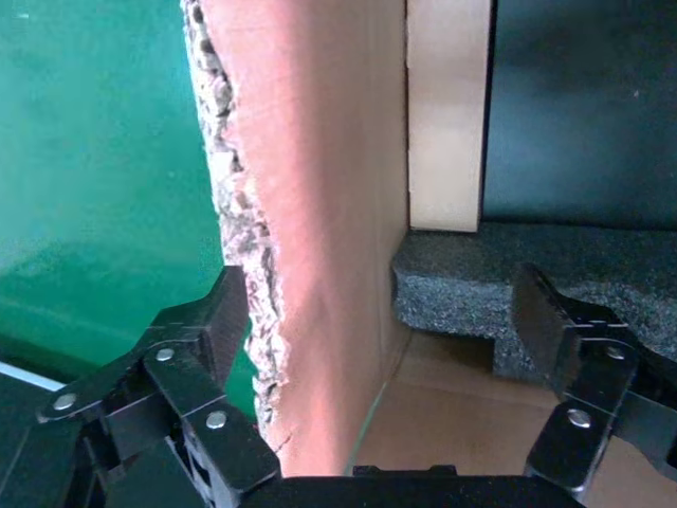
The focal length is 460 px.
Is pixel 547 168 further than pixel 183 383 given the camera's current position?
Yes

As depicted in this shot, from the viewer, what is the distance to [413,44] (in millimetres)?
293

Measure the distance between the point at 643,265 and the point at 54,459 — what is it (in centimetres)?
31.0

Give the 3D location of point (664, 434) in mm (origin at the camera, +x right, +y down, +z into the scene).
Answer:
(73, 40, 101)

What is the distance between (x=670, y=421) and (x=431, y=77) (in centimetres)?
25.2

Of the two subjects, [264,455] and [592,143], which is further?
[592,143]

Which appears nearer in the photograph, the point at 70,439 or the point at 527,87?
the point at 70,439

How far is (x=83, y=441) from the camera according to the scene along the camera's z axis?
8.9 centimetres

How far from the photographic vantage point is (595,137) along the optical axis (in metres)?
0.292

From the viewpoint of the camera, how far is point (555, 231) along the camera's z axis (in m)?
0.321

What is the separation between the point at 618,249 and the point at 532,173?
0.074 meters

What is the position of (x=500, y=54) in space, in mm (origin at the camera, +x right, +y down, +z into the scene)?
(103, -127, 291)

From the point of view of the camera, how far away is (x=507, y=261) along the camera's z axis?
0.300 m

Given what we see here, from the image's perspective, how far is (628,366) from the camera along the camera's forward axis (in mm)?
104

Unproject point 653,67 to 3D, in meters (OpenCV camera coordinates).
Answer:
(0.185, -0.110, 0.267)

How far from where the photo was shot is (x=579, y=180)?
30.7 centimetres

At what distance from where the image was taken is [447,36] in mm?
285

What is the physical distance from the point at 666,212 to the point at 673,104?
69 millimetres

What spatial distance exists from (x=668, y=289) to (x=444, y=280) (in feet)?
0.409

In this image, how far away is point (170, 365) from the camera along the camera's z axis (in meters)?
0.108

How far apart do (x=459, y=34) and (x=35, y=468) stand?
295 millimetres
